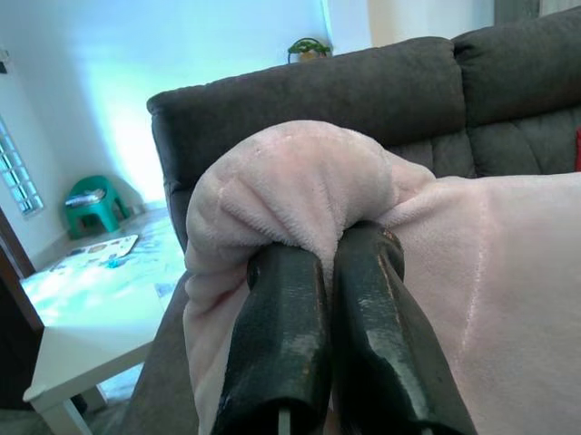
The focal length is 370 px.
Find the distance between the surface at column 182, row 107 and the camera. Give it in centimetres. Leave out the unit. 74.1
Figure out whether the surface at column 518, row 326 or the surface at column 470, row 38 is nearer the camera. surface at column 518, row 326
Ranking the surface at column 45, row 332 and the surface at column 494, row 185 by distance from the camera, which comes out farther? surface at column 45, row 332
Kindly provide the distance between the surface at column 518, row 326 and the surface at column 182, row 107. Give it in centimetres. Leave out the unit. 74.3
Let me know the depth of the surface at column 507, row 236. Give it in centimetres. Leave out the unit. 10.9
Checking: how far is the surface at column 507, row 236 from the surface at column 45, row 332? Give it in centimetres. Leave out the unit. 127.1
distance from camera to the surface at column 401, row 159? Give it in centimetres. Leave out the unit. 12.9
